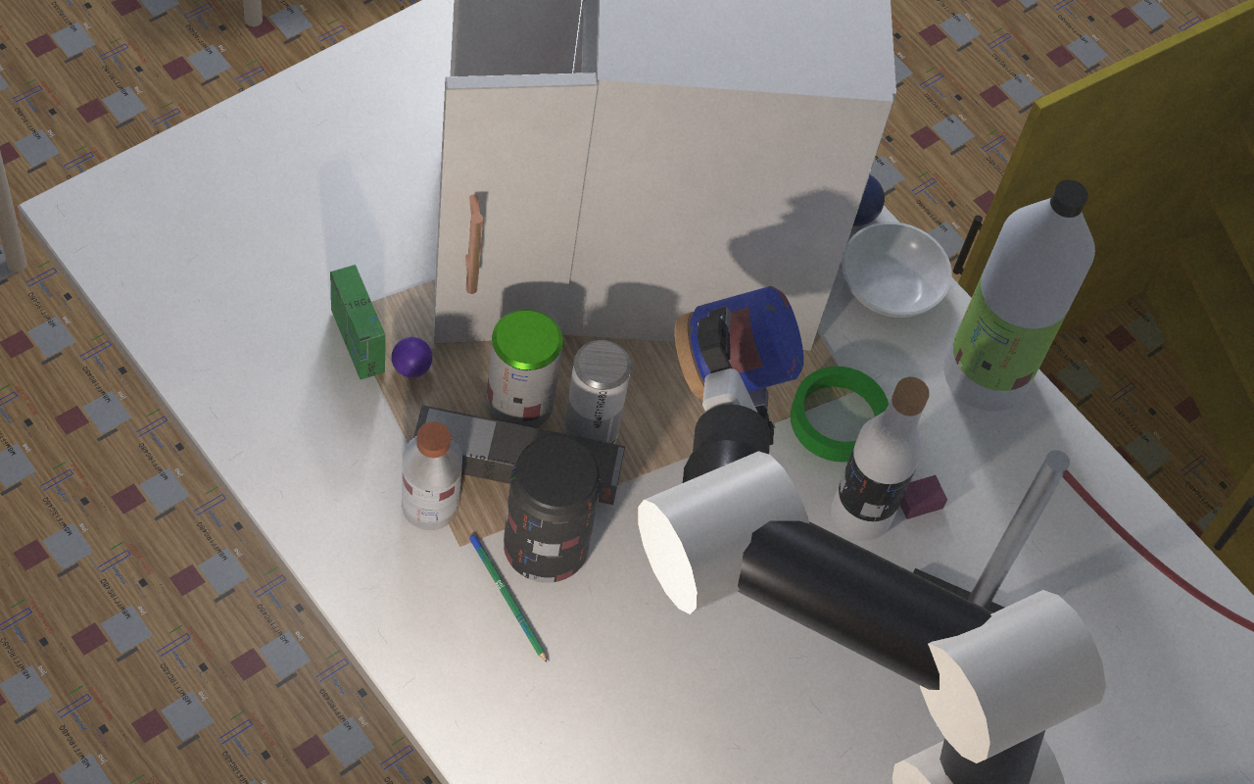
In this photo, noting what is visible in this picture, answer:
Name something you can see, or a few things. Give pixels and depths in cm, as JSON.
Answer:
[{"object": "ball", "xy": [411, 357], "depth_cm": 211.5}]

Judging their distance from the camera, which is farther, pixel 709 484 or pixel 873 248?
pixel 873 248

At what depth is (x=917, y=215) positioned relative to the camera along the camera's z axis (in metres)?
3.456

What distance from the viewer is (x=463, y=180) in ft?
6.351

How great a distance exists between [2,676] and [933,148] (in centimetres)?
164.3

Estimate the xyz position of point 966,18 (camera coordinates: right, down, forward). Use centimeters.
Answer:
(56.7, -62.4, 367.4)

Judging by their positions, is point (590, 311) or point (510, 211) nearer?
point (510, 211)

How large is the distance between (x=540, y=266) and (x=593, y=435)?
168 mm

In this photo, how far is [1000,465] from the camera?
85.28 inches

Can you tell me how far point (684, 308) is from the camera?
214.4 centimetres

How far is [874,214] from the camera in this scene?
2263mm

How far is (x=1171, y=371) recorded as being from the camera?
3.355 metres

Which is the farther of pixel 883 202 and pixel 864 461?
pixel 883 202

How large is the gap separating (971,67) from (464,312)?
172.6cm

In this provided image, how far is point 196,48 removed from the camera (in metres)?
3.478

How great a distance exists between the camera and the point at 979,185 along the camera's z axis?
3498 millimetres

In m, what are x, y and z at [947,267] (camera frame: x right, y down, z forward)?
(0.327, -0.127, 2.240)

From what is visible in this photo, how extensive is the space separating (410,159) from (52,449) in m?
1.052
